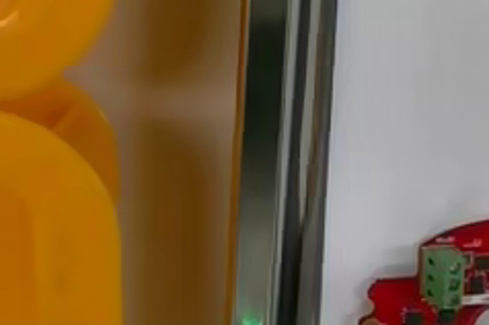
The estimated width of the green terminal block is 1.2 centimetres.
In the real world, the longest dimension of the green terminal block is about 1.9 centimetres.
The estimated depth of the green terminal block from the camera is 24.4 centimetres.
